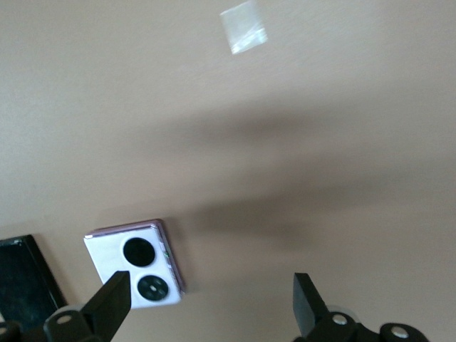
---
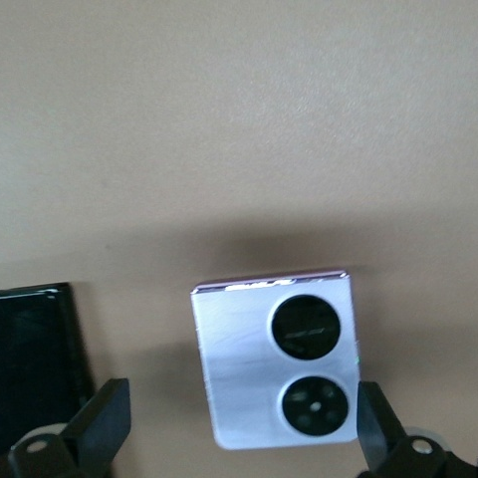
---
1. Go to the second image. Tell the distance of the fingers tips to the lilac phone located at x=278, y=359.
about 2.4 centimetres
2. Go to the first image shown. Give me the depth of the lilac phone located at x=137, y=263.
about 25.6 centimetres
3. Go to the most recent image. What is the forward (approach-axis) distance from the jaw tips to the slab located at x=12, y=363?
about 3.2 centimetres
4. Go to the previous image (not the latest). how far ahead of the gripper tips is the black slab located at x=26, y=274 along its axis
about 11.4 centimetres
